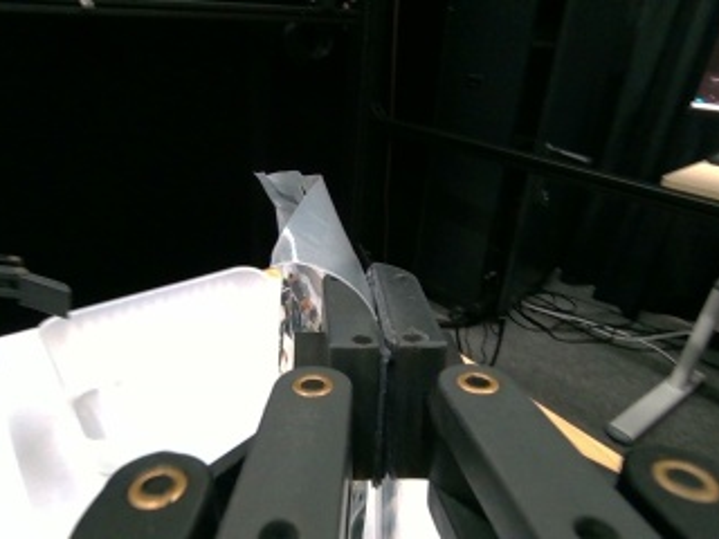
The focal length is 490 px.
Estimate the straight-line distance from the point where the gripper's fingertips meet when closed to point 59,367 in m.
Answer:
0.435

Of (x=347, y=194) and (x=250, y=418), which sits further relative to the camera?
(x=347, y=194)

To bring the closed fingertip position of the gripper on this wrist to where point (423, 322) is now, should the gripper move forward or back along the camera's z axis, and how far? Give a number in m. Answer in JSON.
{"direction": "back", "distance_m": 0.027}

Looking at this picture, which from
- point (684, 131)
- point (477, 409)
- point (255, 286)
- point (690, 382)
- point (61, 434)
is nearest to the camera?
point (477, 409)

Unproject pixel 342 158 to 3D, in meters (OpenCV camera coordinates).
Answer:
(-0.058, -0.365, 1.605)

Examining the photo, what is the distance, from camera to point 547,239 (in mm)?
1967

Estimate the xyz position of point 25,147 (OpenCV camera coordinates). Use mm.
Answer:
(-757, -278, 1051)

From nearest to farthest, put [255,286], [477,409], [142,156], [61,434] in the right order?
[477,409] → [61,434] → [255,286] → [142,156]

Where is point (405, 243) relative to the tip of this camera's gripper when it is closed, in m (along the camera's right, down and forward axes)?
(0.171, -0.105, 1.765)

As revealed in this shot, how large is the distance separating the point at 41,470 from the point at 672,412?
66.73 inches

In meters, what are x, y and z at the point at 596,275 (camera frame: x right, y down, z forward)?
(1.025, 0.024, 2.193)

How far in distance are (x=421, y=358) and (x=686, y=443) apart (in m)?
1.695

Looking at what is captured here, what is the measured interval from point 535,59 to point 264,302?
1.343m

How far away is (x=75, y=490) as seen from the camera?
38.7 cm

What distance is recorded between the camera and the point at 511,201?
1684 mm

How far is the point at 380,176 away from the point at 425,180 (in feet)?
0.726

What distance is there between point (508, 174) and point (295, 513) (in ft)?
5.519

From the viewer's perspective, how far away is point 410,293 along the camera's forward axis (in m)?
0.098

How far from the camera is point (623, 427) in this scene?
143.8cm

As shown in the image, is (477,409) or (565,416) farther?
(565,416)

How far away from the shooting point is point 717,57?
1.310m

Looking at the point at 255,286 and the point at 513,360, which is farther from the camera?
the point at 513,360

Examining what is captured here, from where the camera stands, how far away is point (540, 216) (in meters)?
1.790

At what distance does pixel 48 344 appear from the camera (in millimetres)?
431

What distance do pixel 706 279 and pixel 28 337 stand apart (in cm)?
217.5

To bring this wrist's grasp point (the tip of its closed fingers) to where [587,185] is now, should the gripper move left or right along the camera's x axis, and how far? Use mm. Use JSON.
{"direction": "right", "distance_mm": 503}

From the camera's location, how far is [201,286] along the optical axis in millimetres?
535
